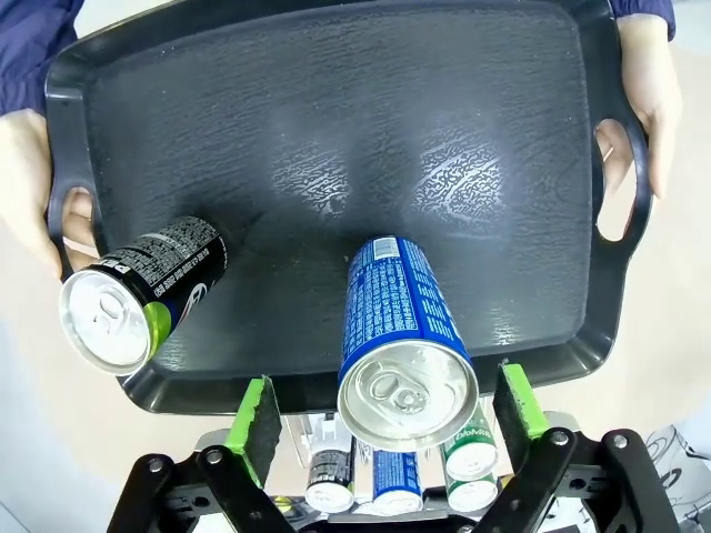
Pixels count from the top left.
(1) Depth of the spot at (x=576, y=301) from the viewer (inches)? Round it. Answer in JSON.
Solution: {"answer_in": 11}
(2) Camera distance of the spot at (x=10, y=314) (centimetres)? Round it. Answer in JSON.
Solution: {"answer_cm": 49}
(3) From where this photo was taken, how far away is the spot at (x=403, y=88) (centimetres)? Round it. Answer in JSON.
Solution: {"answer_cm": 23}
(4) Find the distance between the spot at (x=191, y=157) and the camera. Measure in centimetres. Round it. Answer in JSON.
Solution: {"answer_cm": 24}
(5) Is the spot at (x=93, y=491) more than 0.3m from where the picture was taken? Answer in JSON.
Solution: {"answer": true}
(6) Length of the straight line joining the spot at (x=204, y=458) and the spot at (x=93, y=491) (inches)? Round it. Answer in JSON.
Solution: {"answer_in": 33}
